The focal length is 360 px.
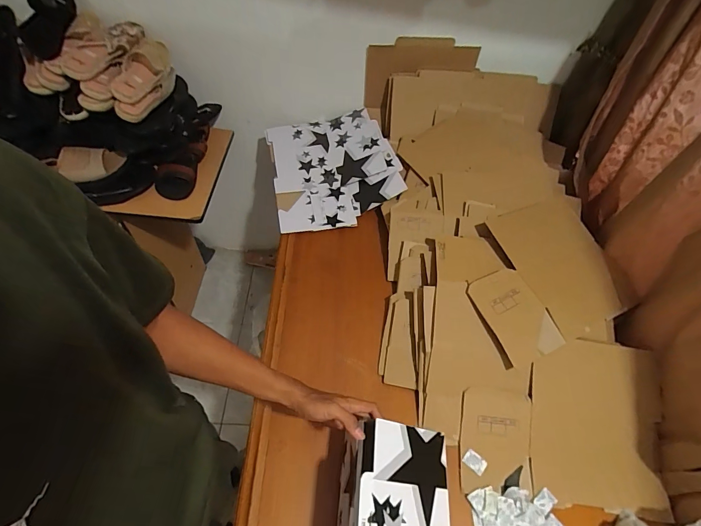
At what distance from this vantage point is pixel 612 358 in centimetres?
75.5

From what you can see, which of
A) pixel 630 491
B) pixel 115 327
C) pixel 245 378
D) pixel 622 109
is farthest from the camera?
pixel 622 109

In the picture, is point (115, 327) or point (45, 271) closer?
point (45, 271)

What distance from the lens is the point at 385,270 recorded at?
91.4 centimetres

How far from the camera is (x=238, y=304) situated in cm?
172.4

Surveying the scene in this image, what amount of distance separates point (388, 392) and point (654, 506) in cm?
53.4

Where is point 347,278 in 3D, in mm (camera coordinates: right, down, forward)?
(-9, 38, 900)

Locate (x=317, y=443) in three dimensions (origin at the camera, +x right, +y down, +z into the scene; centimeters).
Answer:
(-6.2, 33.8, 67.5)

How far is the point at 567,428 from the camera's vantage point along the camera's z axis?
710 millimetres

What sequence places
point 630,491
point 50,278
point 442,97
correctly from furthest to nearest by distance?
point 442,97, point 630,491, point 50,278

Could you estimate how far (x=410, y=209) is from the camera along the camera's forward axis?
93.9 cm

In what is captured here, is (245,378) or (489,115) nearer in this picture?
(245,378)

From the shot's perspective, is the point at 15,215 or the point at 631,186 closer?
the point at 15,215

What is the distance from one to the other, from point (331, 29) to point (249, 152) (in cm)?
61.1

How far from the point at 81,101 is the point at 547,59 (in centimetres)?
136.6

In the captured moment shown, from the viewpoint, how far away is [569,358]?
73.8 centimetres

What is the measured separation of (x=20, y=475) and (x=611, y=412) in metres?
0.904

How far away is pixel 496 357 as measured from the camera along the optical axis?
28.81 inches

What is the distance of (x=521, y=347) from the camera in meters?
0.733

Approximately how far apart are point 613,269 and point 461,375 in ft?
1.566

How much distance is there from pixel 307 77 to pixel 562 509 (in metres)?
1.258

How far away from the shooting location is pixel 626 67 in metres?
0.837

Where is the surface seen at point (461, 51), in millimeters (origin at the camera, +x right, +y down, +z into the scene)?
(330, -626, 1065)
